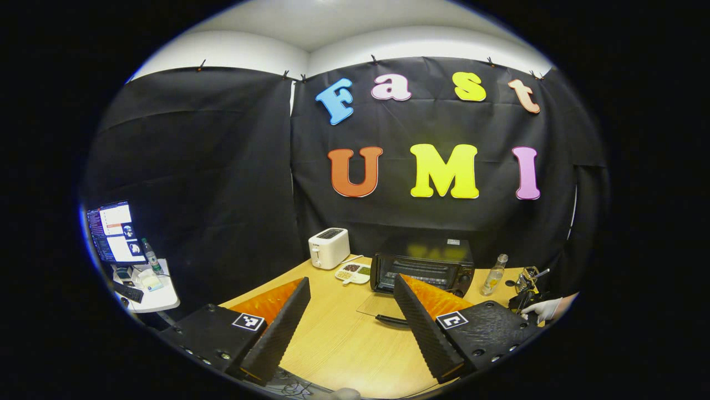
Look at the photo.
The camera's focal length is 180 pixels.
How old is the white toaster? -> Can't tell from the photo.
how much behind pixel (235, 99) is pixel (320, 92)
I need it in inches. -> 10.3
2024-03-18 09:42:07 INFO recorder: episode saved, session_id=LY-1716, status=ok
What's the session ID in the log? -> LY-1716
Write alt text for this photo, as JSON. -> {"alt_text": "Fisheye view of a gripper over a wooden table with a white toaster and a black oven, in front of a black curtain with colourful letters."}
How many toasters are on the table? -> There is one toaster on the table.
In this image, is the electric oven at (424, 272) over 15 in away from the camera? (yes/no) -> Yes
